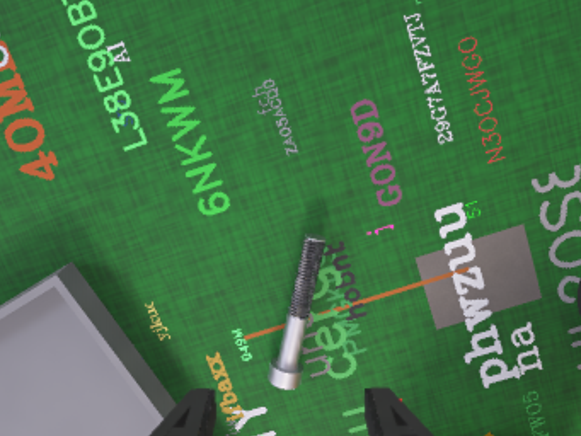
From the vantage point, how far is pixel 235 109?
0.653 ft

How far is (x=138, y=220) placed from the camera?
209 mm

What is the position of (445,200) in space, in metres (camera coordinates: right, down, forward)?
(0.054, -0.006, 0.206)

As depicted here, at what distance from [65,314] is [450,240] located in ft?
0.465

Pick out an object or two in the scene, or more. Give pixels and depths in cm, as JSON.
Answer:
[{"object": "bolt", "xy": [297, 315], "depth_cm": 20.6}]

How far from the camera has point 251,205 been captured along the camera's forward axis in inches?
8.15

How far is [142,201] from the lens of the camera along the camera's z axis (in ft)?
0.679

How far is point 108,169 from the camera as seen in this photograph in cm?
20.4

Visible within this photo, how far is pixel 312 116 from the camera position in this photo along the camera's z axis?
7.86 inches

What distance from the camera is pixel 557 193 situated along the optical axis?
0.675ft

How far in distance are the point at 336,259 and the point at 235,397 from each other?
0.067 metres

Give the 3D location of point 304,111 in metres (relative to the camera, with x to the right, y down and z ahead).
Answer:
(0.005, -0.036, 0.199)

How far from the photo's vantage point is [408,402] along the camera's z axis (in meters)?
0.225

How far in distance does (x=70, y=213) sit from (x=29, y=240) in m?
0.019
